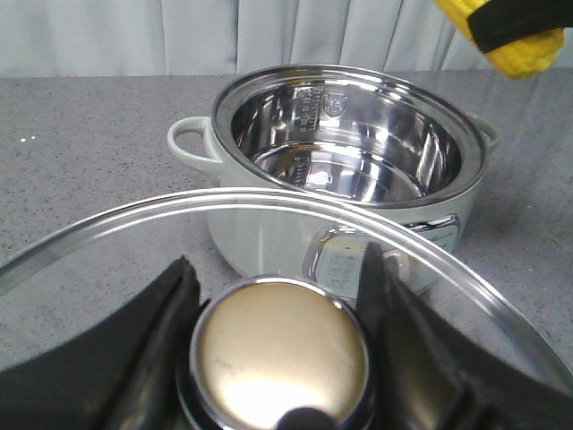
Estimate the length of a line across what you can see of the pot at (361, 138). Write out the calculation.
Real size ≈ 22.3 cm
Opposite edges: (214, 105), (480, 180)
Size in pixels = √((480 − 214)² + (180 − 105)²) = 276 px
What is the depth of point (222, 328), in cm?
9.6
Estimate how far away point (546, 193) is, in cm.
56.6
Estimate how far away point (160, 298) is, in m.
0.10
